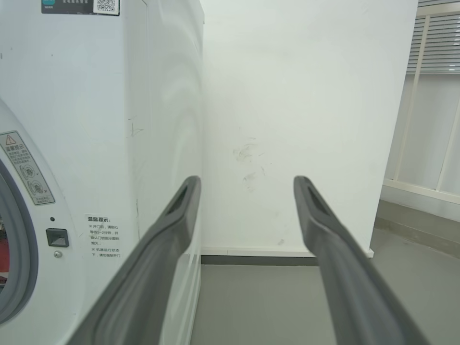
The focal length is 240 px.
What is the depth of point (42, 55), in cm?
19.7
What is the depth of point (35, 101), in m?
0.206
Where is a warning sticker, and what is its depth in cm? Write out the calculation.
Position in the image: (19, 155)
Edges: (5, 133), (47, 203)
Size in the image = sqrt((47 - 5)^2 + (203 - 133)^2) = 82 px
Actual size: about 8.2 cm
Distance from the camera = focal length * actual size / size in the image = 240 * 8.2 / 82 = 24.0 cm
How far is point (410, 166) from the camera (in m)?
1.360
